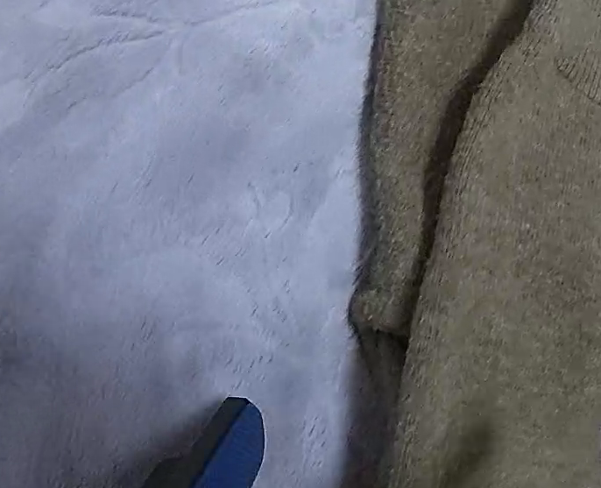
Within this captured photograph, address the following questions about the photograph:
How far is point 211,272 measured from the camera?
0.127 m

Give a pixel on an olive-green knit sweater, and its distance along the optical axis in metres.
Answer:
(596,260), 0.164 metres

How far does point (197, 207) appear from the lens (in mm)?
127

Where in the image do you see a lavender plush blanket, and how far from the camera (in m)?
(35, 59), 0.112 m

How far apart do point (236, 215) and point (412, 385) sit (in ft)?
0.202

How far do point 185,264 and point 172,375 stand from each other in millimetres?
25

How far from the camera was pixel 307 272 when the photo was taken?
13.7cm

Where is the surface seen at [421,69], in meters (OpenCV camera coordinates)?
(0.034, -0.052, 0.152)

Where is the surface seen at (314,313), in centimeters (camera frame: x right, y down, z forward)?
(0.3, 1.7, 13.7)

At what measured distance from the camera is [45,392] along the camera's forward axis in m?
0.107

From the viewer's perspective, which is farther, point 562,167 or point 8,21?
point 562,167

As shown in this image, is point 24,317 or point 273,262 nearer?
point 24,317

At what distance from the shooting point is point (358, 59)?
0.492 ft

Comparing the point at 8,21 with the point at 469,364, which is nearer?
the point at 8,21

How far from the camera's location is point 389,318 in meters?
0.140

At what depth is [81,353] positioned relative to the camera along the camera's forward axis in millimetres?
112

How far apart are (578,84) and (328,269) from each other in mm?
120

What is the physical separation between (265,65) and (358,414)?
0.311 ft

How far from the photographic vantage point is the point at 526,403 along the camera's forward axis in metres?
0.147
